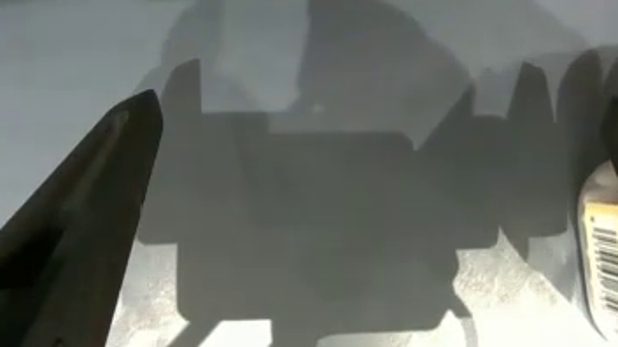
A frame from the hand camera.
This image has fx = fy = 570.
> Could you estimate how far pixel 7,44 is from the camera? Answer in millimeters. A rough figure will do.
156 mm from the camera.
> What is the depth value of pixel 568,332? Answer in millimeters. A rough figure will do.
About 166 mm from the camera.
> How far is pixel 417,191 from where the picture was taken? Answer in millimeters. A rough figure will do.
About 159 mm.
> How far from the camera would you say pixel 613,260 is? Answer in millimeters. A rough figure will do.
Its depth is about 148 mm.
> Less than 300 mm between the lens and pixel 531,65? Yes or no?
yes
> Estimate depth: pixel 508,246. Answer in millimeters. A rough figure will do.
Estimated at 162 mm.
